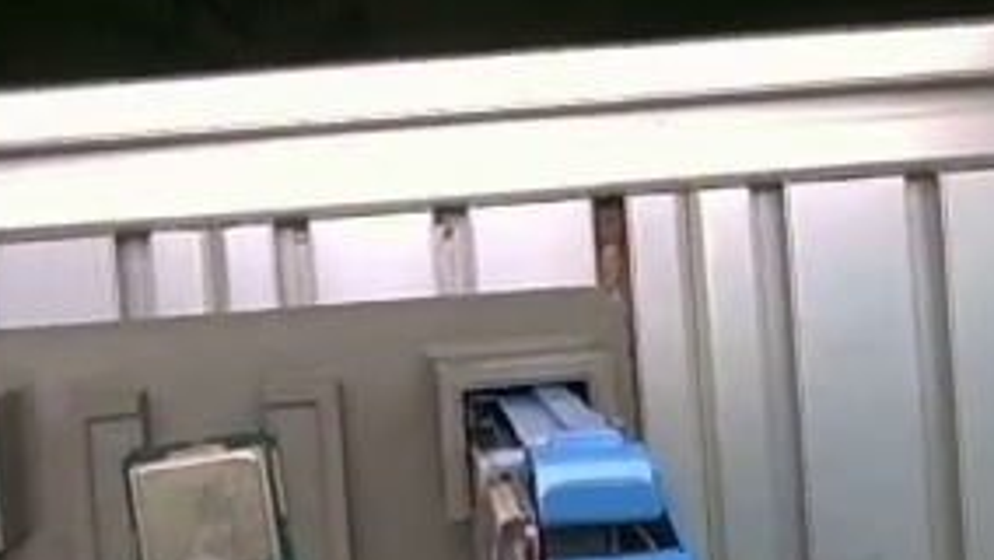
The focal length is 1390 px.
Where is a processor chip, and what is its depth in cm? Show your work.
Position in the image: (201, 498)
Opposite edges: (137, 528), (283, 508)
Apparent span = sqrt((283 - 137)^2 + (528 - 508)^2) = 147 px
True span: about 3.5 cm
Distance from the camera = focal length * true span / apparent span = 1390 * 3.5 / 147 = 33.1 cm
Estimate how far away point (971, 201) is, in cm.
35.1
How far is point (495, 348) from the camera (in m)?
0.338
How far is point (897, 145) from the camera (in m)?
0.351
